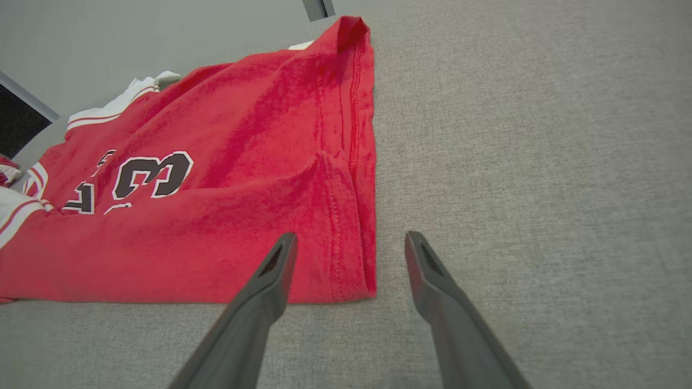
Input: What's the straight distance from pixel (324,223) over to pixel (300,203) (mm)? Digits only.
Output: 20
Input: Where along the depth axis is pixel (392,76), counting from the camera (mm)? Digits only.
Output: 203
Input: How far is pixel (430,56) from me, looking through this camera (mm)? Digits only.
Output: 205
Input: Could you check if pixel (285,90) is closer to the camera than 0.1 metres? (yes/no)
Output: No
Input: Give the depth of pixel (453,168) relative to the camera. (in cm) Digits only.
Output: 14.7
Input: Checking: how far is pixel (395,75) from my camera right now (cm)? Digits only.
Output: 20.2
